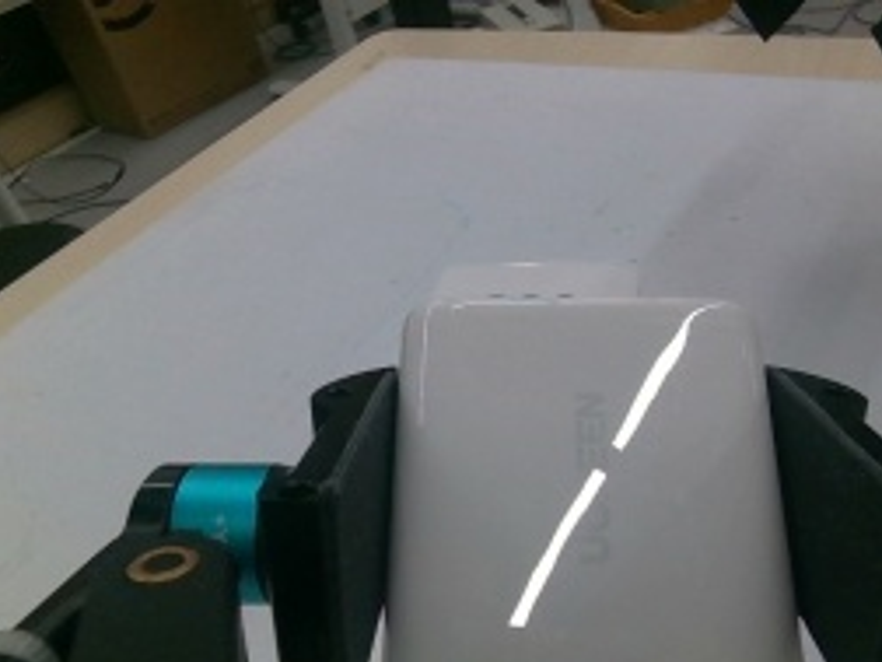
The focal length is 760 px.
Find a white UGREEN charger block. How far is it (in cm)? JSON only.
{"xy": [589, 572], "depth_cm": 7.7}
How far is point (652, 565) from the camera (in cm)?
7.7
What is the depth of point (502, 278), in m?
0.319
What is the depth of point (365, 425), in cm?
7.6
